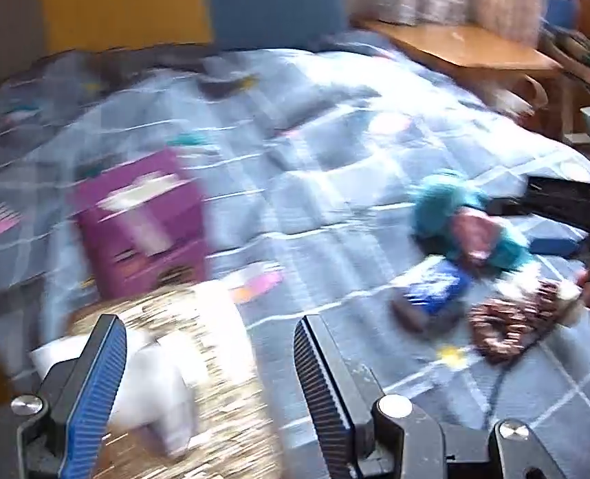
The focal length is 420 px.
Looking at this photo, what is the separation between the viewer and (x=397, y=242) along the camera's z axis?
0.487 m

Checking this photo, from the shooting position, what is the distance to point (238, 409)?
21.4cm

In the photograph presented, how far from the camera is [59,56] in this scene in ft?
2.544

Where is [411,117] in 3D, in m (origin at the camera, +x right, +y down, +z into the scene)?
(0.198, -0.194, 0.660)

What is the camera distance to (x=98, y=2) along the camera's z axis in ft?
2.534

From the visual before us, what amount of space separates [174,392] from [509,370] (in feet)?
1.037

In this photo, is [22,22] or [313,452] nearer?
[313,452]

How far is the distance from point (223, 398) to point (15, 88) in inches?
31.58

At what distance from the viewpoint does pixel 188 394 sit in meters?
0.211

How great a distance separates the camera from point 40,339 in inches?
12.79

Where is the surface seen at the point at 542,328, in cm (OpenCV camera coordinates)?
(26.2, 9.4, 38.0)

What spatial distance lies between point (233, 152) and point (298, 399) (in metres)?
0.419

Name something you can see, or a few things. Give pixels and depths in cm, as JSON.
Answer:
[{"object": "purple box", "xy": [144, 220], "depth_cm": 28.9}, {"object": "gold tissue box", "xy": [191, 459], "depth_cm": 18.8}, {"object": "wooden desk", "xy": [459, 47], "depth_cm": 109.1}, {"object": "toy", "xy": [459, 220], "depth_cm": 46.7}]

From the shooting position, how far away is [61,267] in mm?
403

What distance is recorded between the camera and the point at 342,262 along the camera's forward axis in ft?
1.507

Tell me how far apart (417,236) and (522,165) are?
0.297m

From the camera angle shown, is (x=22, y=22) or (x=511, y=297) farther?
(x=22, y=22)

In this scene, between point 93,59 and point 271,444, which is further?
point 93,59
